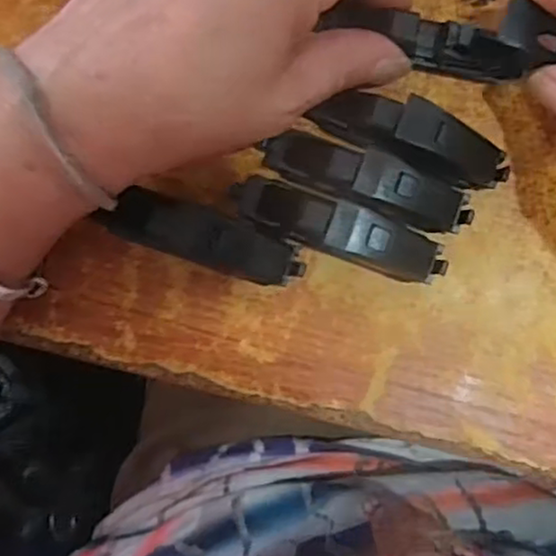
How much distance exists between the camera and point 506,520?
0.36 metres

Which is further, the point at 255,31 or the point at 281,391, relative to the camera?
the point at 281,391

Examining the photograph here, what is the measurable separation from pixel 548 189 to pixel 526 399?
0.08 m

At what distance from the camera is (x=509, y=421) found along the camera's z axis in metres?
0.26

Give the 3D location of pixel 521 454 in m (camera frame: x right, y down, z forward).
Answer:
(0.092, 0.067, 0.262)

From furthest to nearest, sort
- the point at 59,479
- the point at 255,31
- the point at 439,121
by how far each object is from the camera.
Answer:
the point at 59,479
the point at 439,121
the point at 255,31

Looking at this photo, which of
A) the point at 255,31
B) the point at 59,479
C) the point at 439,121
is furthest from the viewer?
the point at 59,479

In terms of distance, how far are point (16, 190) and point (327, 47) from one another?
0.11 meters

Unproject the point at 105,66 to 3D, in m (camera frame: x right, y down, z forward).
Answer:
(-0.049, -0.060, 0.201)

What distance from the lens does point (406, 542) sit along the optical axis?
11.98 inches

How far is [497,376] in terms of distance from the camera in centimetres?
26.4

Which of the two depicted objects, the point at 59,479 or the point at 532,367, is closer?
the point at 532,367

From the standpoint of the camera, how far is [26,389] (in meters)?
0.65

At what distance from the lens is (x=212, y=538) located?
38.1cm

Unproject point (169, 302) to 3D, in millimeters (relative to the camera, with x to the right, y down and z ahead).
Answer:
(-40, 9, 268)

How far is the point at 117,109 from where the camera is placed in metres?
0.20

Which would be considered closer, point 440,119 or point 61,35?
point 61,35

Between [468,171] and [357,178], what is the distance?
0.144 feet

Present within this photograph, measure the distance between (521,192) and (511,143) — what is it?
0.02 m

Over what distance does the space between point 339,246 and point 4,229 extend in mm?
107

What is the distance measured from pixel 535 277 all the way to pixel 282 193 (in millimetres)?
103

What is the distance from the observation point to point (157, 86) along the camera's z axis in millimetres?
200

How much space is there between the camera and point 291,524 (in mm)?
372
